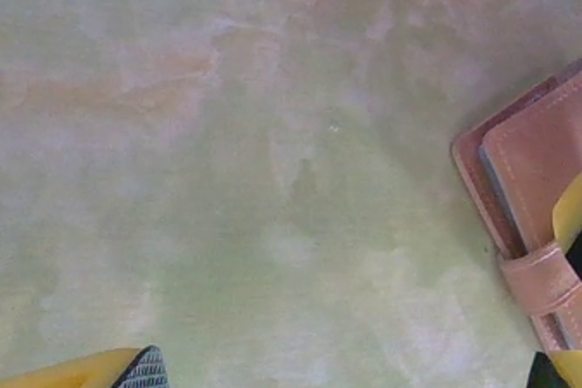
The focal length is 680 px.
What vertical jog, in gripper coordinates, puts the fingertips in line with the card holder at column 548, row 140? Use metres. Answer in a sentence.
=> The gripper should go 0.048 m down.
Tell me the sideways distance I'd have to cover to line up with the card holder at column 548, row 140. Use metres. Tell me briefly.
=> About 0.070 m to the right, I think.
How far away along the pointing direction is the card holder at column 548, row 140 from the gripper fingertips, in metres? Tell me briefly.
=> 0.142 m forward.
